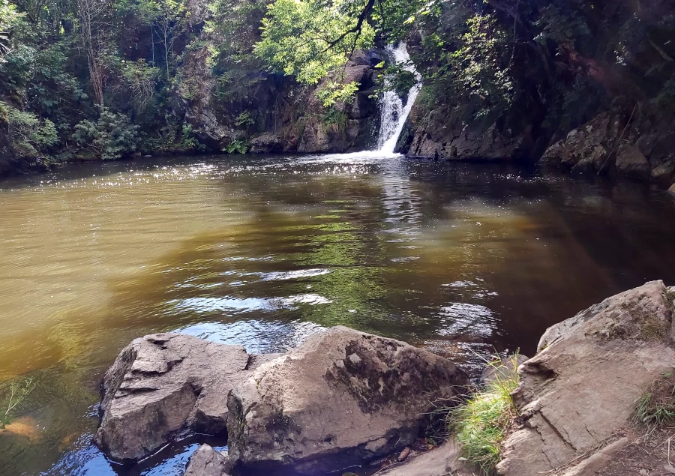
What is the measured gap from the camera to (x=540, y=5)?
457 inches

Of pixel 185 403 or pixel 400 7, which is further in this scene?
pixel 400 7

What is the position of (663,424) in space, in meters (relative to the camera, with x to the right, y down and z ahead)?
(1.42, 0.82, 2.03)

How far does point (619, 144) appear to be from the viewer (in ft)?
43.1

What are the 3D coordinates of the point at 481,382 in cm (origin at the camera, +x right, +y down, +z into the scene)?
(107, 107, 345)

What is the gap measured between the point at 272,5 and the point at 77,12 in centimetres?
1088

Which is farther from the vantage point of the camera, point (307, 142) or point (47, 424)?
point (307, 142)

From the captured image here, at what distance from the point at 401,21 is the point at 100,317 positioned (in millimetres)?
11158

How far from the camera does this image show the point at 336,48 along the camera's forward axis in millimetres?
11086

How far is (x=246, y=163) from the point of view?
1964 cm

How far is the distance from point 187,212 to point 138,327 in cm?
544

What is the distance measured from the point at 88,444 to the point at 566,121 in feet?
50.1

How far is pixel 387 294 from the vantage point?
5.25 m

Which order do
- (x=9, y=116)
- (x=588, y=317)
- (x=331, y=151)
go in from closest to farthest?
(x=588, y=317) → (x=9, y=116) → (x=331, y=151)

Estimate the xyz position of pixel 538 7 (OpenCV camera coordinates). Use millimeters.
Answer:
(5021, -5760, 11609)

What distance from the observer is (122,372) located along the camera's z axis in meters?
3.38

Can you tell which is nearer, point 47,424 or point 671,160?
point 47,424

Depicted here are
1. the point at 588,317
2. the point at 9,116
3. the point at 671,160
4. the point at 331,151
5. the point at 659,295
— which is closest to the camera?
the point at 659,295

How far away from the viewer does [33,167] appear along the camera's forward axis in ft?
59.7

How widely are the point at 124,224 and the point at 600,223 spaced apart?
8624mm

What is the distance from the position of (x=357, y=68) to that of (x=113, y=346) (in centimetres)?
2108

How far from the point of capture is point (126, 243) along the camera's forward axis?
754cm

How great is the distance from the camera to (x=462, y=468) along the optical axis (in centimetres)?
237
